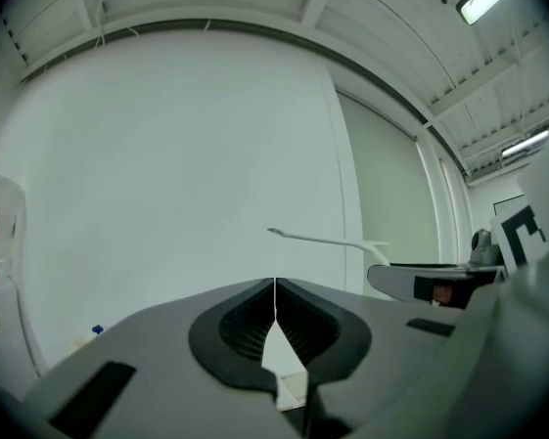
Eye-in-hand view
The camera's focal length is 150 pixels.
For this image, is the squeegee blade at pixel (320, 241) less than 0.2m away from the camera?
no
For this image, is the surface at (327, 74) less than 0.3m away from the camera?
no
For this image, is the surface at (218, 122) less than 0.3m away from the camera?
no
